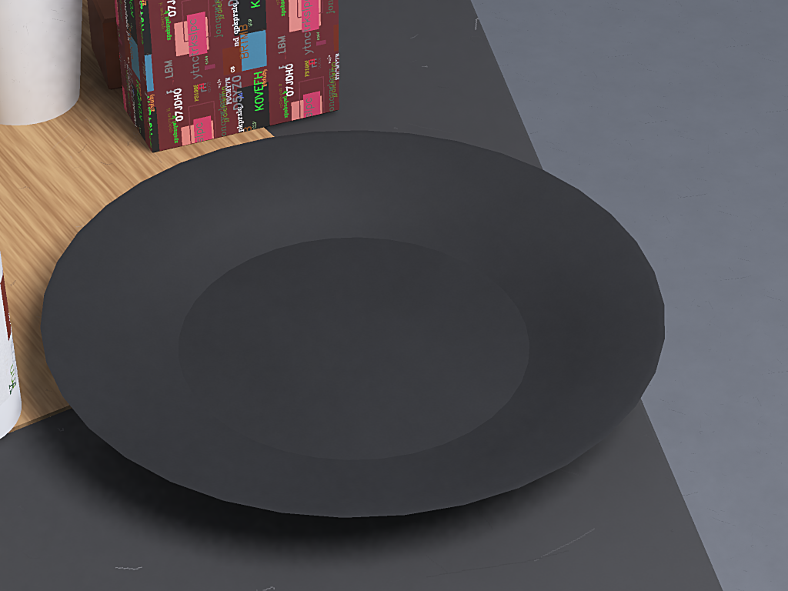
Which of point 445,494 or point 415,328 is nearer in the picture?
point 445,494

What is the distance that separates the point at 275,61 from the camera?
2.866 ft

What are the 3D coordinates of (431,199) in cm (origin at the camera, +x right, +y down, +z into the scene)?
(1.6, -4.1, 82.7)

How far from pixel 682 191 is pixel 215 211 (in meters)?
1.693

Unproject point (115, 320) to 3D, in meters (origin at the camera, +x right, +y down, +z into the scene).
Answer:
(-0.110, 0.010, 0.757)

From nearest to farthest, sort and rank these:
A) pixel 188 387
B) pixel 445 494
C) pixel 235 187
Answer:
pixel 445 494 < pixel 188 387 < pixel 235 187

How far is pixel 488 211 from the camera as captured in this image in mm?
818

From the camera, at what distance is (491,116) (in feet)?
2.973

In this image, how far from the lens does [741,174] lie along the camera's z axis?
248.0cm

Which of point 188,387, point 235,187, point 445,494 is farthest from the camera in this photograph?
point 235,187

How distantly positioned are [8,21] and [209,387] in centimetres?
21.7

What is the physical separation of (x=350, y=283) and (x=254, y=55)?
135 millimetres

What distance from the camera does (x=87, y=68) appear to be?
933 mm

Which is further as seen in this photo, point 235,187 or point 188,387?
point 235,187

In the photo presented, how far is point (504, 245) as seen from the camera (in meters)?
0.807

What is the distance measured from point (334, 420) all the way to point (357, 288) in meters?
0.082

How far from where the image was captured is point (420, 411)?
2.396ft

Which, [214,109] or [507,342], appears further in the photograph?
[214,109]

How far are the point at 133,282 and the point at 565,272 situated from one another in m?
0.176

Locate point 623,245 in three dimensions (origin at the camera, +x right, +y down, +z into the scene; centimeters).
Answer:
(9.4, -2.1, 78.3)

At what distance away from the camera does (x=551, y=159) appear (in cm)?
250.2

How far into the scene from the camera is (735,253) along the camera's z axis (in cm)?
234.4

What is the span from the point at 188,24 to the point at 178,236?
0.103 m
